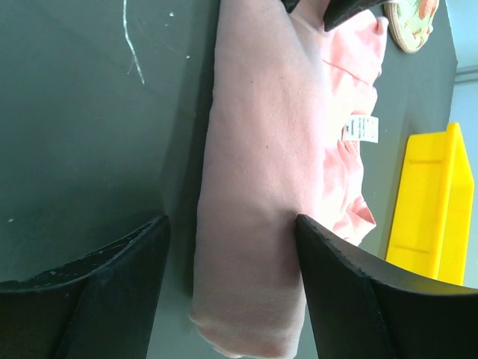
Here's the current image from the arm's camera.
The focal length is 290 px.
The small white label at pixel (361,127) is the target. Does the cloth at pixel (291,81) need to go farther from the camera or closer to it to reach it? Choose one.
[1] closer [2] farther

2

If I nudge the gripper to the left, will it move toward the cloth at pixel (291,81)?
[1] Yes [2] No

2

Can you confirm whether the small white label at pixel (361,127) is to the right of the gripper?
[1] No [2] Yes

2

